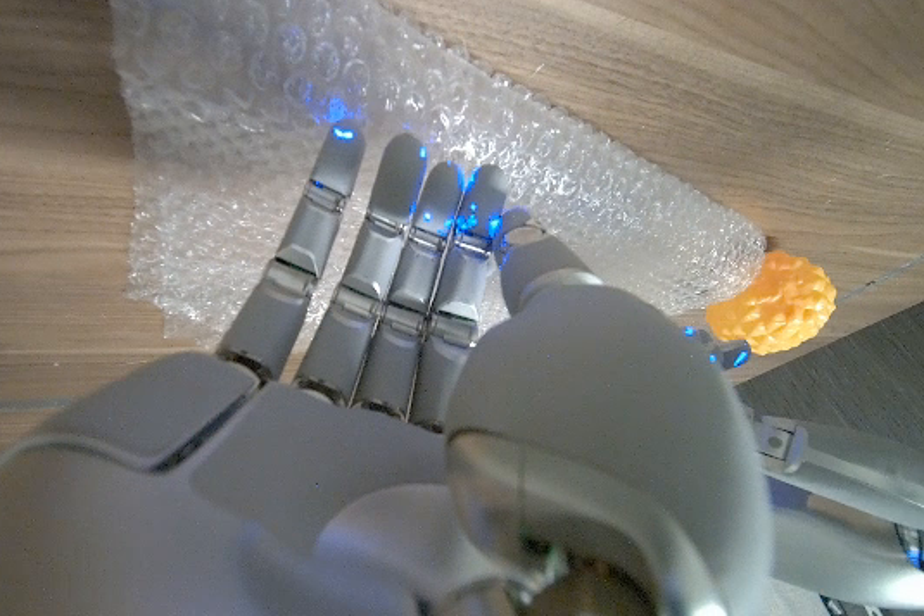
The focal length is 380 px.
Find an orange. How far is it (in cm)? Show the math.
Location: (772, 304)
Opposite edges: (751, 283), (804, 341)
Span in the image = √((804 − 751)² + (341 − 283)²) = 79 px
Actual span ≈ 6.7 cm
Depth = focal length × actual span / span in the image = 380 × 6.7 / 79 = 32.2 cm
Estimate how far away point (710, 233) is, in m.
0.297
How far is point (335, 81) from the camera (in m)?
0.169
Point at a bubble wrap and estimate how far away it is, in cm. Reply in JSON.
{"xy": [223, 185], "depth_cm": 20.0}
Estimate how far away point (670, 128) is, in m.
0.230
